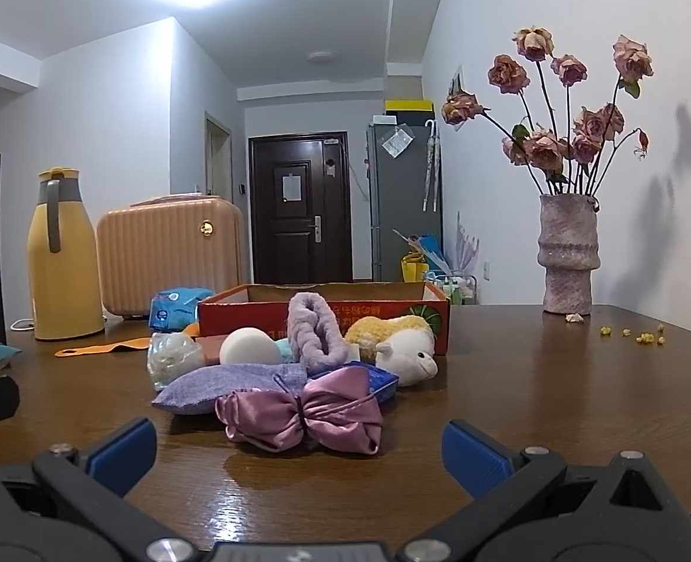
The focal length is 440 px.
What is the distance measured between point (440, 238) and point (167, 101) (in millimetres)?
2303

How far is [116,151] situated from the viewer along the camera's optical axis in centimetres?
288.0

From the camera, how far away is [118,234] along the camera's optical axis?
81.7 centimetres

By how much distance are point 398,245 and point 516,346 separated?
2.825 metres

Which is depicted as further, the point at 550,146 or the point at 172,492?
the point at 550,146

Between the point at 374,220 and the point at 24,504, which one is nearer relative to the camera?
the point at 24,504

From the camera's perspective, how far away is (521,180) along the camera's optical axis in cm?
163.5

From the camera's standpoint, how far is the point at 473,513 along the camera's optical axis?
6.2cm

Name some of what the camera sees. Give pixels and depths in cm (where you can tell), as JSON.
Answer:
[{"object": "white round sponge", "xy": [248, 346], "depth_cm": 42.2}, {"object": "purple fuzzy headband", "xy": [318, 333], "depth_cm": 43.7}, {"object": "pink satin bow scrunchie", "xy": [306, 413], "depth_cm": 29.9}, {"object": "orange cardboard box", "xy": [249, 316]}, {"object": "lilac cloth pouch", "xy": [229, 382]}]

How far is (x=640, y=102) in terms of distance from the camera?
2.452 feet

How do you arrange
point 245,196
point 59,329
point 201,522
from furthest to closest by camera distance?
point 245,196 > point 59,329 > point 201,522

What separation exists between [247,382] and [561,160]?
627mm

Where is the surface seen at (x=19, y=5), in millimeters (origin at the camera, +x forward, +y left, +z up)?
(1958, 2162, 2019)

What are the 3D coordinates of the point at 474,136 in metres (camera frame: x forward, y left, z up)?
(2.272, -0.724, 0.804)

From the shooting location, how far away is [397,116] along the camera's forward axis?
132.64 inches

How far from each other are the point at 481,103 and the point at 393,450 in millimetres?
2133

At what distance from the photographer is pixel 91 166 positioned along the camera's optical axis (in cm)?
289.0

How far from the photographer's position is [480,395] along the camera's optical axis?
403mm
